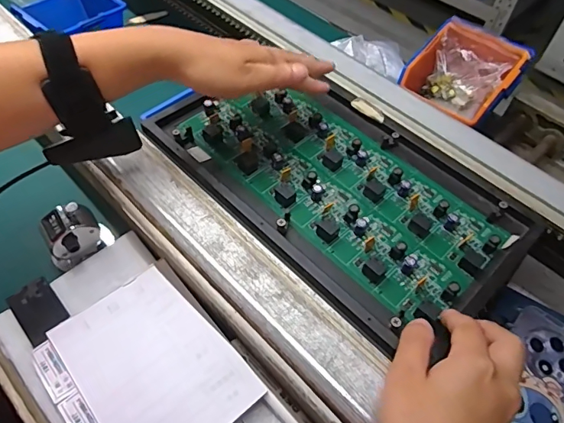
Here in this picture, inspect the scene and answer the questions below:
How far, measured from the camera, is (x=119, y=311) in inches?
14.15

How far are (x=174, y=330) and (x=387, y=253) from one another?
183mm

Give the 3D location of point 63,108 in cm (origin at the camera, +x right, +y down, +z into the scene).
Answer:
(-15.8, -7.5, 32.0)

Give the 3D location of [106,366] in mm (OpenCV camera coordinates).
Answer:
(-133, 117, 336)

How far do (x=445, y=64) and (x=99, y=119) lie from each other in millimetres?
461

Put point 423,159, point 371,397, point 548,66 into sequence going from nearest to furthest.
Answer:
point 371,397, point 423,159, point 548,66

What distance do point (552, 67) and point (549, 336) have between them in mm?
1917

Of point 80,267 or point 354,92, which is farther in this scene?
point 354,92

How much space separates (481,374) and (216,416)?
0.590ft

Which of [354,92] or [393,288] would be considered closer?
[393,288]

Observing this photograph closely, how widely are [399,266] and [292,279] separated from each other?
8.9cm

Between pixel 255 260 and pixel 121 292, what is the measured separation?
0.12m

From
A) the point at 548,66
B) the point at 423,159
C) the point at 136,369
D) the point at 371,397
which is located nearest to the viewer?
the point at 371,397

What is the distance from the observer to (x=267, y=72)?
13.73 inches

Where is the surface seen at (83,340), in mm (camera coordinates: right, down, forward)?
(-154, 101, 345)

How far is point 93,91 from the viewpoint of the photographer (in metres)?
0.32

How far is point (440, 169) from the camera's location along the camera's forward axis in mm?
427

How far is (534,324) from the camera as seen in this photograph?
0.41m

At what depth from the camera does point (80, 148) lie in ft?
1.14

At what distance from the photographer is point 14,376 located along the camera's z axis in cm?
34.4

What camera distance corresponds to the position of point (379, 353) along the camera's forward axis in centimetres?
30.4

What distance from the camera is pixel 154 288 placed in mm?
372

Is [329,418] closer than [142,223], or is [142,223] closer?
[329,418]
